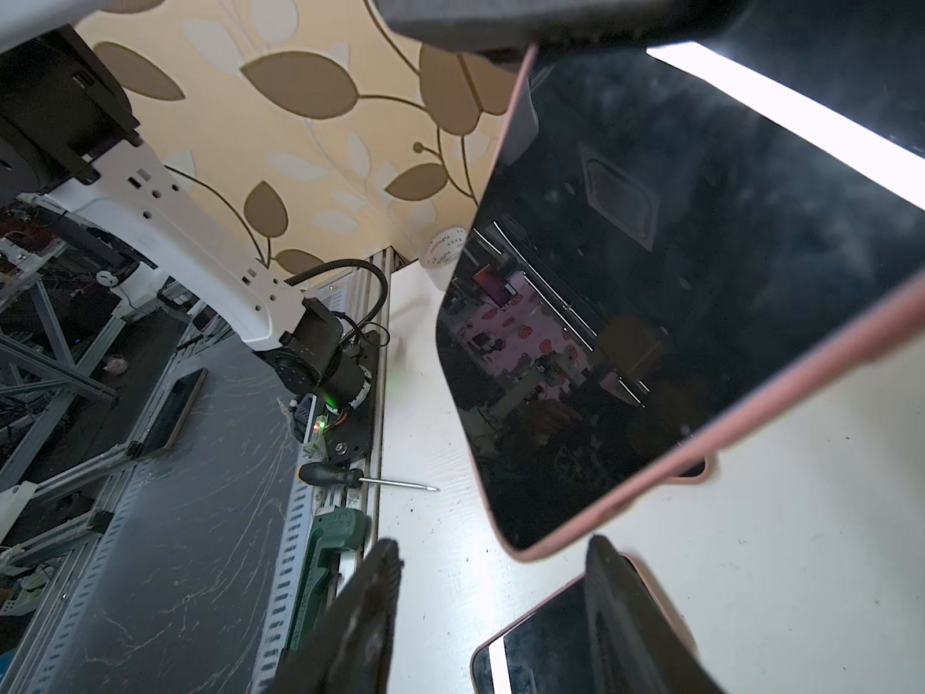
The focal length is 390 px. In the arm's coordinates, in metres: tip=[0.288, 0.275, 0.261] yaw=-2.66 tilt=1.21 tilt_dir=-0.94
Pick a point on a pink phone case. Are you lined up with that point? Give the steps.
Pink phone case: at (913, 299)
Spot straight below the gripper: (618, 647)
Gap right in the image ≈ 0.067 m
Gap up in the image ≈ 0.002 m
Image right, in the arm's axes = (cos(yaw), sin(yaw)) = (cos(-2.66), sin(-2.66)) = (-0.886, -0.463)
Image up, in the arm's axes = (-sin(yaw), cos(yaw)) = (0.463, -0.886)
Move = gap right × image right + gap up × image up = 0.067 × (-0.886, -0.463) + 0.002 × (0.463, -0.886) = (-0.058, -0.033) m
Target = tip + move = (0.288, 0.275) + (-0.058, -0.033) = (0.230, 0.242) m
Distance to move = √((-0.058)² + (-0.033)²) = 0.067 m
Lined up (within 0.02 m)? 0.067 ≥ 0.02, so no
